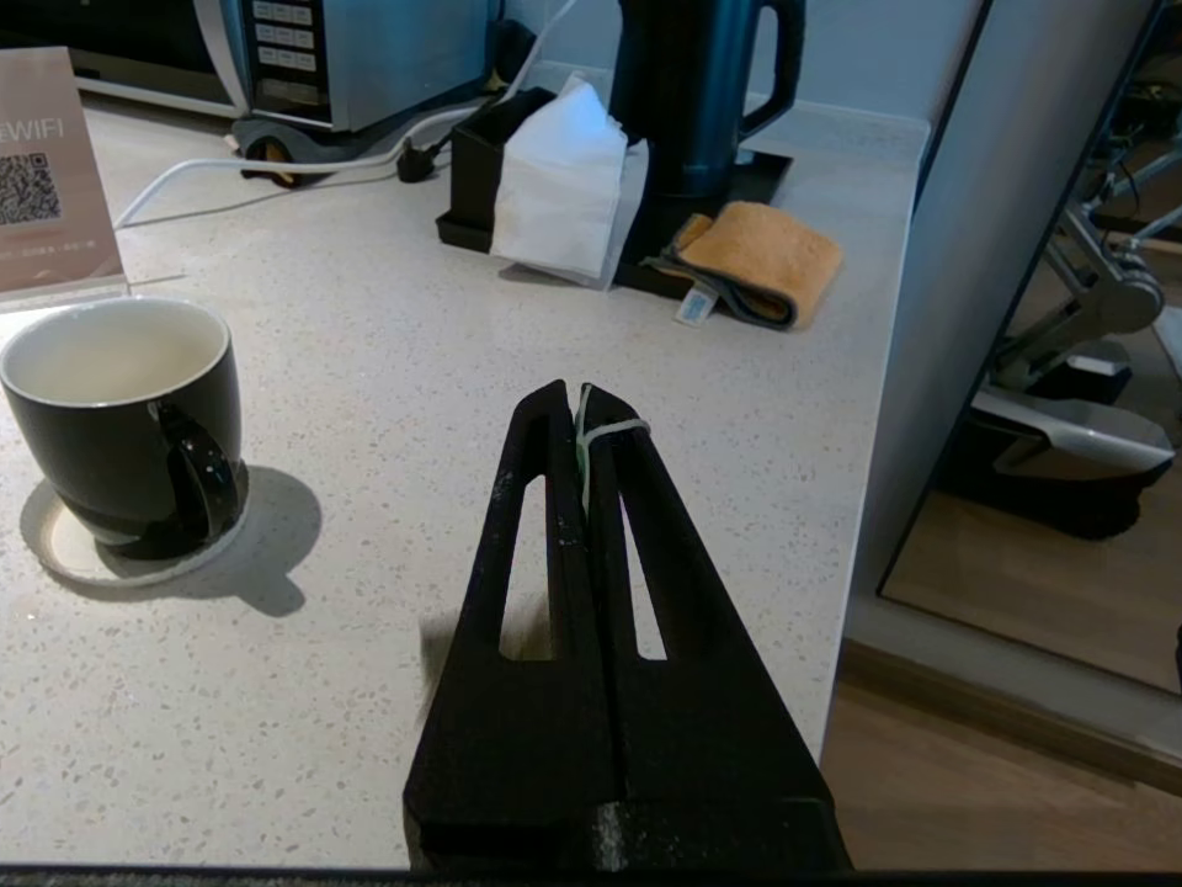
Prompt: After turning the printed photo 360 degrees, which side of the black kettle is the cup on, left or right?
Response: left

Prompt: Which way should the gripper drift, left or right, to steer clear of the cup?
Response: right

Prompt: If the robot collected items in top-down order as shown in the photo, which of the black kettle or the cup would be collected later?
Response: the cup

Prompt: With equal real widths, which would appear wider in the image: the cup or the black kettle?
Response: the cup

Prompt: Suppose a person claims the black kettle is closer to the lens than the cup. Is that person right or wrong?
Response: wrong

